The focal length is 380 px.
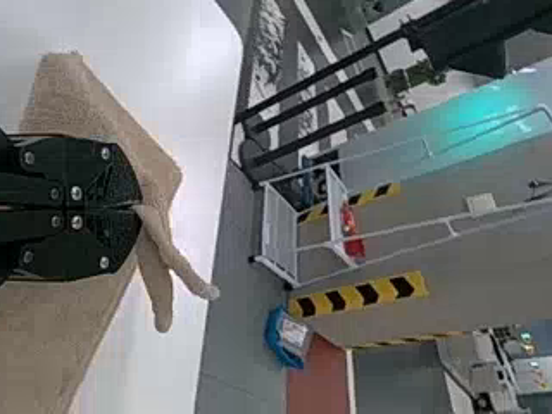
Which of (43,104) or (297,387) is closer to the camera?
(43,104)

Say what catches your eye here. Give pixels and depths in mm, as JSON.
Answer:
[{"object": "towel", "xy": [81, 99], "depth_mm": 371}]

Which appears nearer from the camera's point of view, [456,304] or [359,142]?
[456,304]

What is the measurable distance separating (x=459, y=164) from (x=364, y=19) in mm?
8424

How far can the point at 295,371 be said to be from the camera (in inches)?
82.93

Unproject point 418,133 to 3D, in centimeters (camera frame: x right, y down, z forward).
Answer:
(93.6, -48.3, 248.3)

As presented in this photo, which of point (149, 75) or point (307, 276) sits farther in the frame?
point (307, 276)

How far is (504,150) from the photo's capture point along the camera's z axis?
2054mm

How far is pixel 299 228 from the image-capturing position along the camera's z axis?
2.549 metres

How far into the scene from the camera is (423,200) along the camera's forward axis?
2.163 meters

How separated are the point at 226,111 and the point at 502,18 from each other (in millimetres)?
1639

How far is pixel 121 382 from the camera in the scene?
341mm

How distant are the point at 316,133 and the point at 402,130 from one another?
71.4 centimetres

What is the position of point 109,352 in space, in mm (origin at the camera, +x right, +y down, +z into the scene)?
(-153, 134, 339)

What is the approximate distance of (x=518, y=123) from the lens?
2.120m

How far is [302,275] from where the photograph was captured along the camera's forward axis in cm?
233.1

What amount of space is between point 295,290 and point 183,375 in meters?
1.929

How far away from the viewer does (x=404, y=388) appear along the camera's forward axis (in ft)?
12.101
